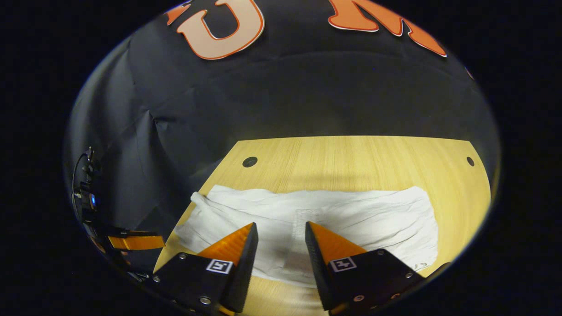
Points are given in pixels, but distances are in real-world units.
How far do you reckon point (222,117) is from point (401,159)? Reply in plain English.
659 millimeters or so.

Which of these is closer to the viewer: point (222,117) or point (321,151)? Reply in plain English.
point (321,151)

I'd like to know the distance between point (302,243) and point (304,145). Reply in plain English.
That's roughly 371 millimeters.

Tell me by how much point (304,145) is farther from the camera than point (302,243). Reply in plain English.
Approximately 296 millimeters.

